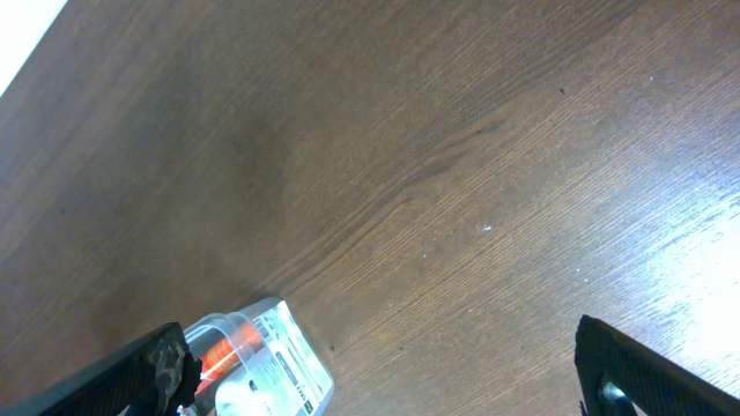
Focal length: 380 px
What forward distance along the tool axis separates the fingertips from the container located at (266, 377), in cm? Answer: Something like 13.4 centimeters.
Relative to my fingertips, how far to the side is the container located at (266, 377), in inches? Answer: I'd say 3.1 inches to the left.
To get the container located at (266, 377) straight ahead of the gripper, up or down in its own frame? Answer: Move the gripper down.
